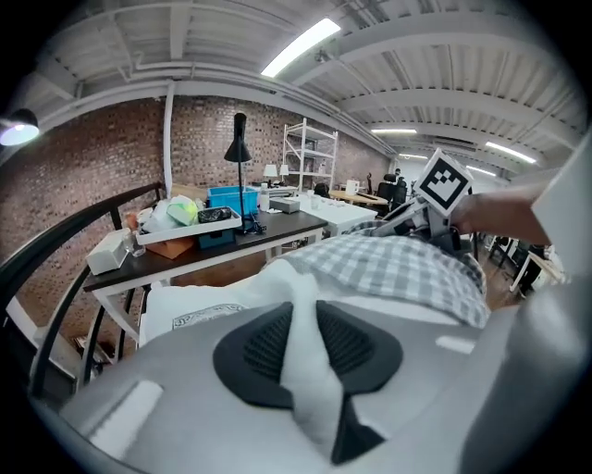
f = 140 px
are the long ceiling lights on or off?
the long ceiling lights are on.

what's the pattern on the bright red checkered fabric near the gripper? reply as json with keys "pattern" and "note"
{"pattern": "checkered", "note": "the fabric is grey and white, not bright red"}

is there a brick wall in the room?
yes, there is

What's the range from the camera to the blue box near <230, 200>?
0.77 m

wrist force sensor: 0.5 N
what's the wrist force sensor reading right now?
the wrist force sensor reads 0.5 N.

